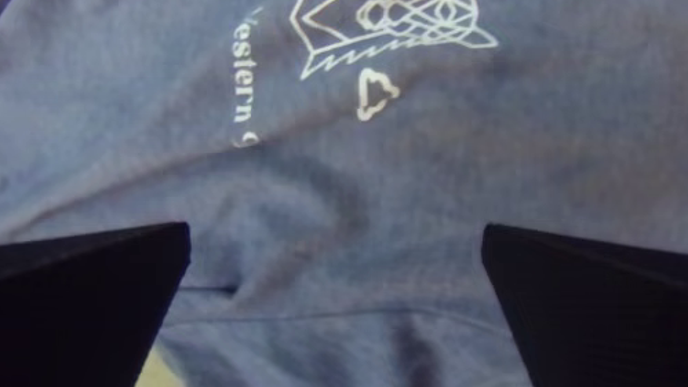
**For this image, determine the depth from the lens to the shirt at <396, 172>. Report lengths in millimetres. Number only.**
158

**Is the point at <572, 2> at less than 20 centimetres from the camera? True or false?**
True.

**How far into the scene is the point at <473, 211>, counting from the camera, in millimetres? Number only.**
154

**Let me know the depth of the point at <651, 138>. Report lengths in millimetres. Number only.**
136

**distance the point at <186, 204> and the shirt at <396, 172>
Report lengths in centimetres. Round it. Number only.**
8

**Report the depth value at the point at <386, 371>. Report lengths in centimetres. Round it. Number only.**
18

